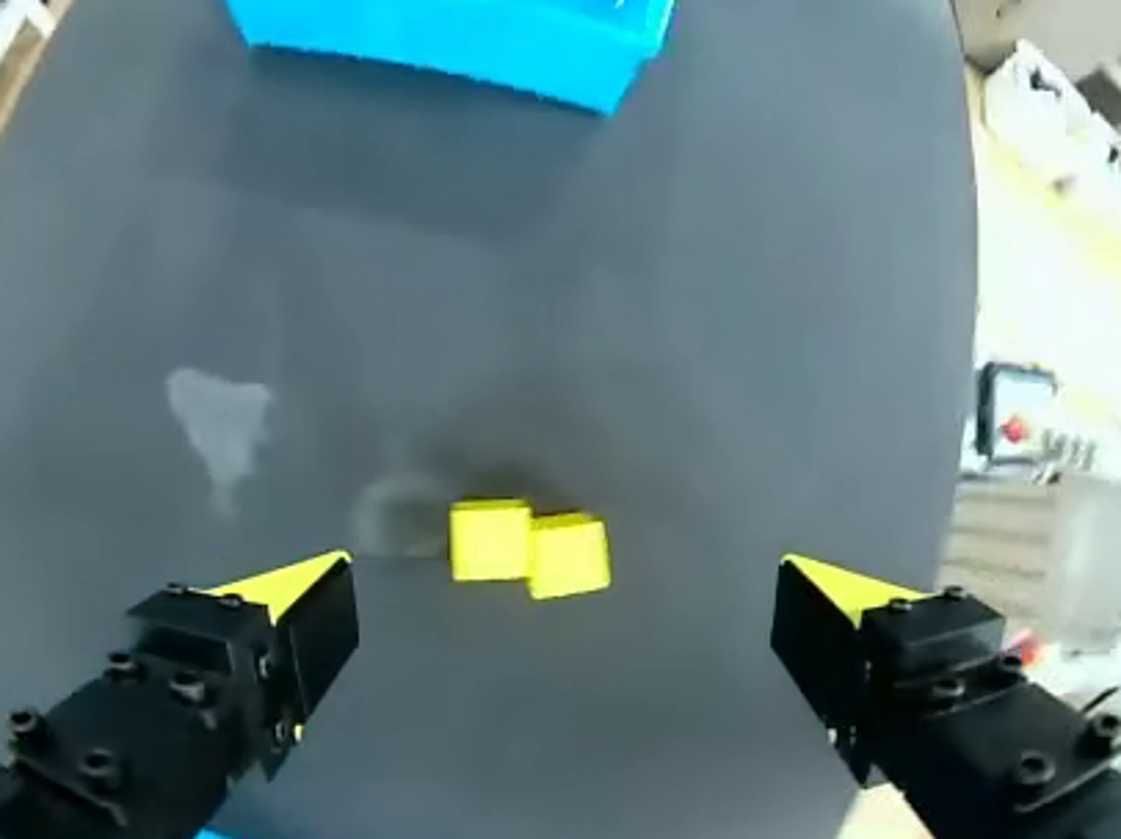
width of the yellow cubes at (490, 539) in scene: 3.3 cm
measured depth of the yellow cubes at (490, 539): 23.0 cm
